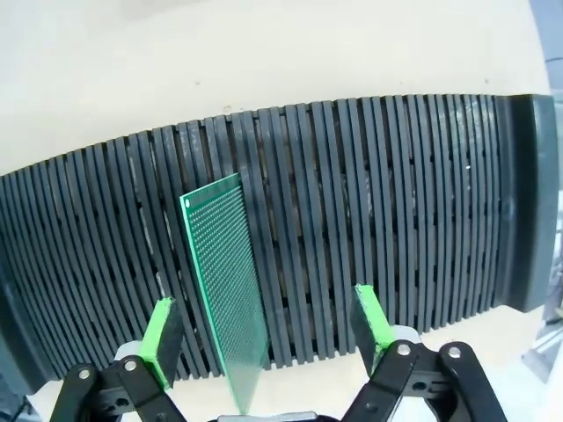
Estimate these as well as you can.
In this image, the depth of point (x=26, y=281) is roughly 19 centimetres.
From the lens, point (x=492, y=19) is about 20 centimetres away.
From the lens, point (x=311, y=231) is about 20 centimetres away.
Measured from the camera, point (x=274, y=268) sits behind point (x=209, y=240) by 7 centimetres.
